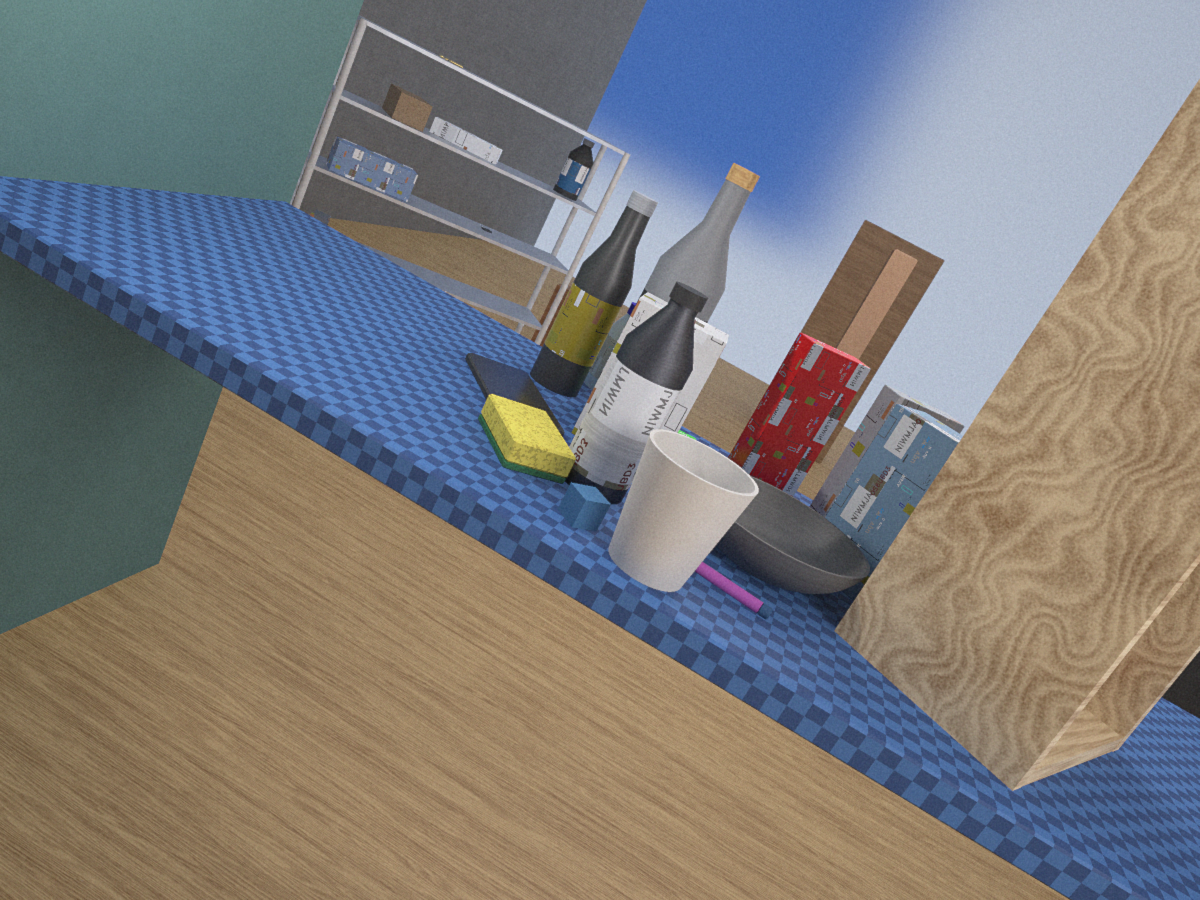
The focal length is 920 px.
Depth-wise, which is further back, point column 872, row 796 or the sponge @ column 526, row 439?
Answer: point column 872, row 796
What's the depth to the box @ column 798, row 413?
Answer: ~104.0 cm
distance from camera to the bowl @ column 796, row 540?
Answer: ~88.8 cm
